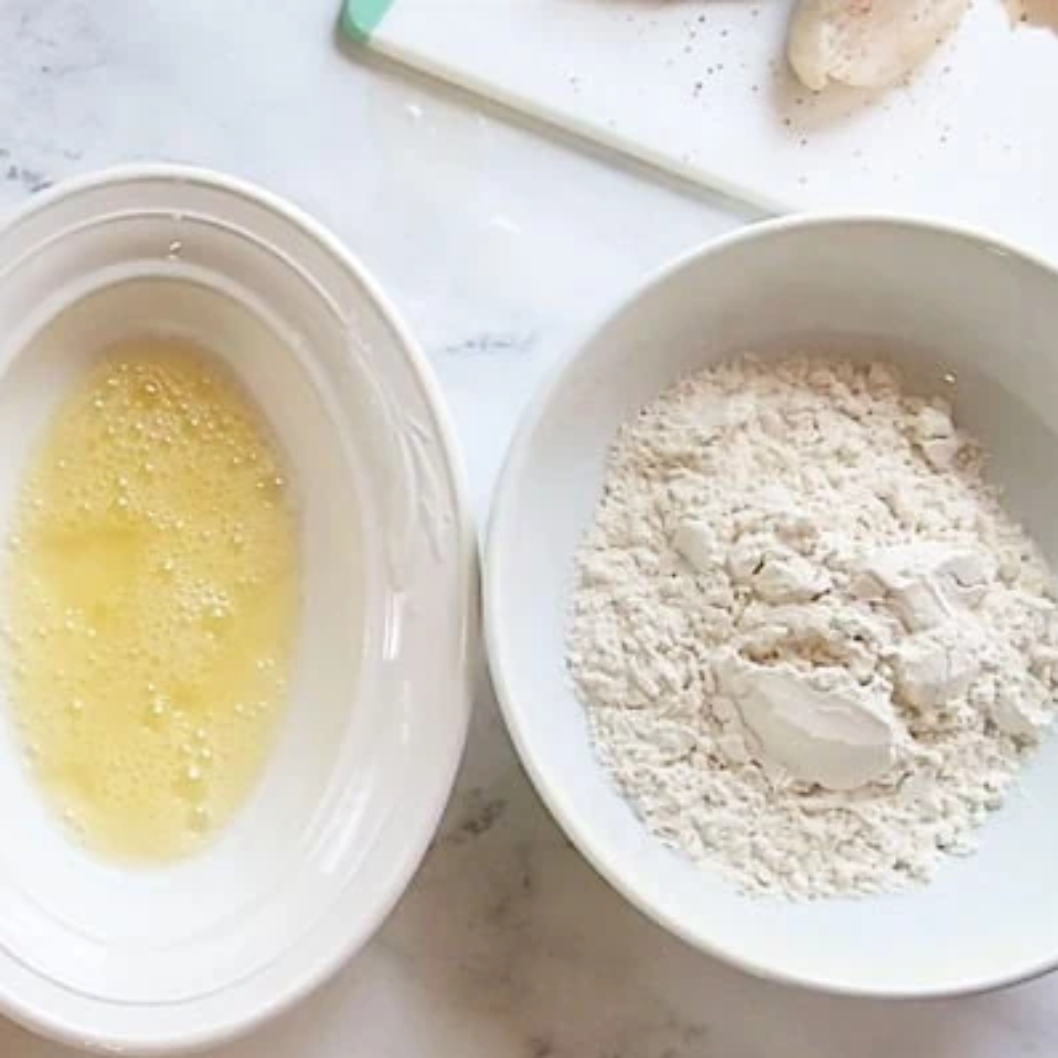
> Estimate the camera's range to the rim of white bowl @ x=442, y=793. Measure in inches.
33.6 inches.
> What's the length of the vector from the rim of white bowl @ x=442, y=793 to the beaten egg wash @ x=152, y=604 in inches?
4.0 inches.
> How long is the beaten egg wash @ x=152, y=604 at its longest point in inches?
5.8 inches.
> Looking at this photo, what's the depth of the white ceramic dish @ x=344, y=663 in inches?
34.5 inches.
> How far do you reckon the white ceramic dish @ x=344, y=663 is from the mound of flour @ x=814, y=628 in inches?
5.3 inches.
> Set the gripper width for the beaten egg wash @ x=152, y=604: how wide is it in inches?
3.3 inches.
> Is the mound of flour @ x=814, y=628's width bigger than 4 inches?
Yes.
